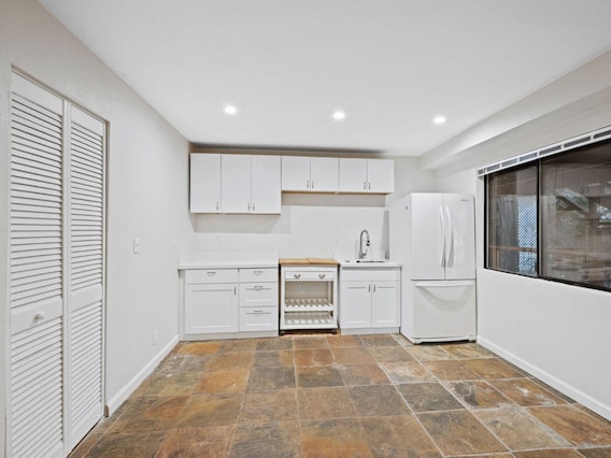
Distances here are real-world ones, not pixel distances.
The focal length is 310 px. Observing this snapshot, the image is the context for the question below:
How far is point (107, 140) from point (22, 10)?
2.79 feet

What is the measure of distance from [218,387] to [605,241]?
3230 millimetres

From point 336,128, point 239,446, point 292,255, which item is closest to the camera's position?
point 239,446

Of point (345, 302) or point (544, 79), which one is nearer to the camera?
point (544, 79)

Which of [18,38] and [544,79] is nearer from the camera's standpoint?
[18,38]

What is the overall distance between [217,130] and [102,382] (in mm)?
2562

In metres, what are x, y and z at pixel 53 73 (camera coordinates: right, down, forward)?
(-1.32, -0.81, 1.70)

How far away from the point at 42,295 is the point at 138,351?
3.99 ft

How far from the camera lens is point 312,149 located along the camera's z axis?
4.28m

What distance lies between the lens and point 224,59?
206cm

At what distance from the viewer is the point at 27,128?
5.16ft

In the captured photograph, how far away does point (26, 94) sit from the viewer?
1556 mm

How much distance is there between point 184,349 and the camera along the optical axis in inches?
136

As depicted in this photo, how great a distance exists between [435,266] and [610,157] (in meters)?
1.84

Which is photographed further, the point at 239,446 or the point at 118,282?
the point at 118,282

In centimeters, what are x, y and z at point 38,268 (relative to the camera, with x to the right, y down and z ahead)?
(-135, 20, 165)

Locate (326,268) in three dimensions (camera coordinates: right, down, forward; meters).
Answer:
(0.27, 0.49, 3.91)

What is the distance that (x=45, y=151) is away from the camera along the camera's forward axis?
1700mm

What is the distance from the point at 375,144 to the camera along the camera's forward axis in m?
3.97

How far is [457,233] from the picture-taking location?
141 inches

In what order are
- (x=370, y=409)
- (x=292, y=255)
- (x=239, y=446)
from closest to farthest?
(x=239, y=446), (x=370, y=409), (x=292, y=255)

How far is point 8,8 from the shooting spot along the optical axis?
1.41 m

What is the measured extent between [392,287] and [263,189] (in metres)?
2.08
